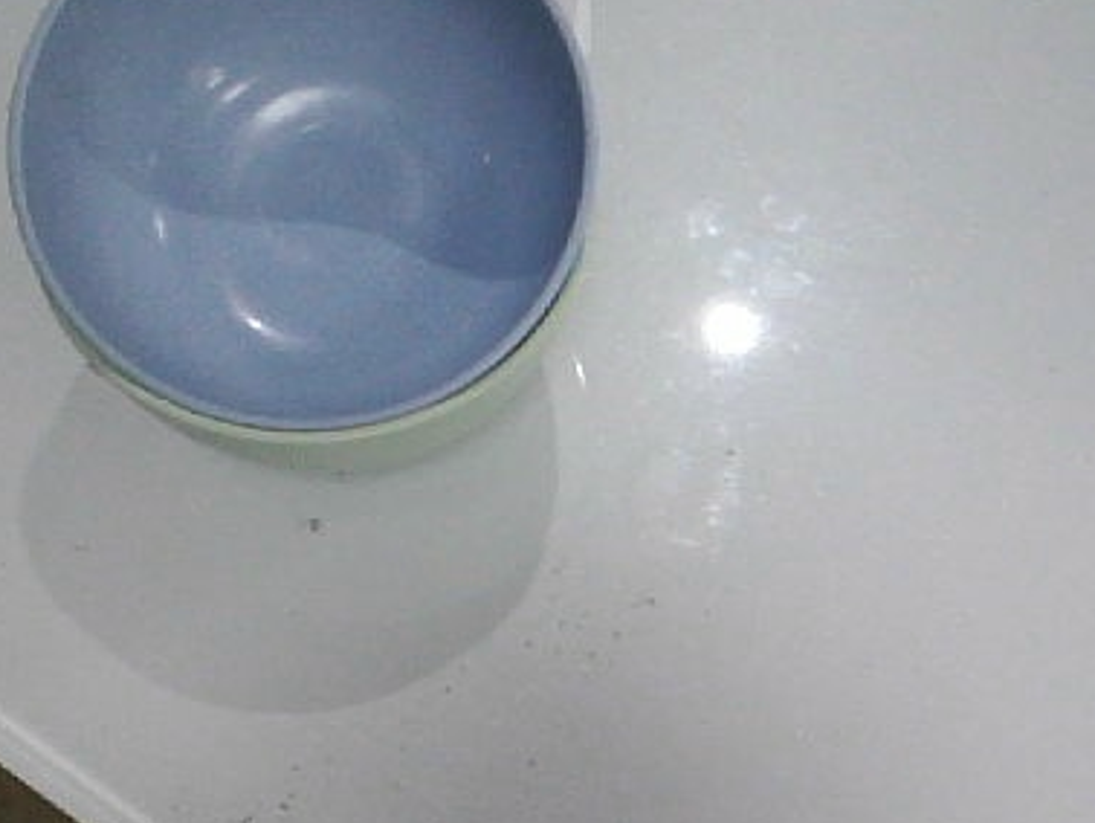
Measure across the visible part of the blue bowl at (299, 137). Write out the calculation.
Real size ≈ 13.3 cm
Opposite edges: (13, 176), (589, 176)
Size in the image = 589 - 13 = 576 px
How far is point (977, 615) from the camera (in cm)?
37.8
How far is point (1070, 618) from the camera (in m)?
0.38
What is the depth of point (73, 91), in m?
0.34
